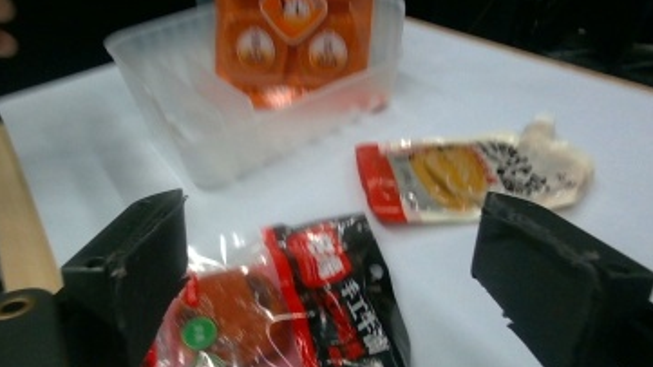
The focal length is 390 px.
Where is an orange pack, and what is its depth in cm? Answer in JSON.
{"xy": [292, 22], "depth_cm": 35.9}
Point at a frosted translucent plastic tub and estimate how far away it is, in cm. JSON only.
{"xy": [228, 138], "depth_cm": 28.5}
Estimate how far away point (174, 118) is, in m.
0.385
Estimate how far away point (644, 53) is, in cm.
161.3
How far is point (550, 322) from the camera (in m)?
0.070
